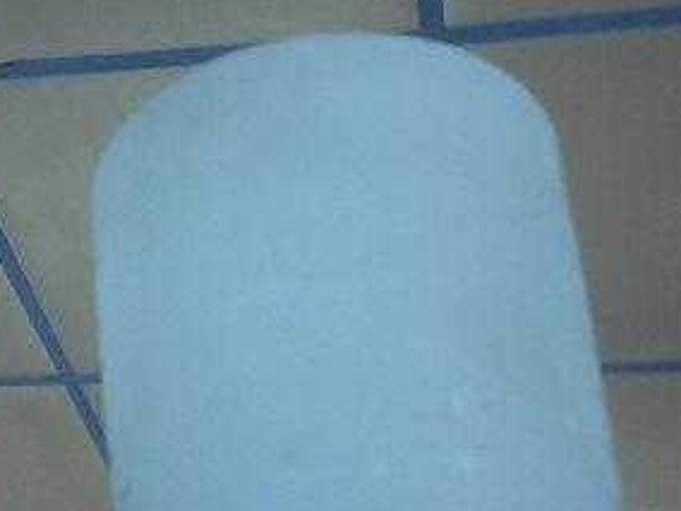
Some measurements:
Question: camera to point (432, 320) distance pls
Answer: Depth: 4.7 in.

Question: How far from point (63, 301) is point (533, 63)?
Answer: About 11.6 in, straight-line.

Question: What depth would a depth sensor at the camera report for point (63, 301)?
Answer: It's 24.2 in away.

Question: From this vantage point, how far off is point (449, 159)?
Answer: I'd say 5.0 in.

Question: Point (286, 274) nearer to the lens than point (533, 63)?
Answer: Yes

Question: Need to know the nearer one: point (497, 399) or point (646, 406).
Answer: Point (497, 399) is in front.

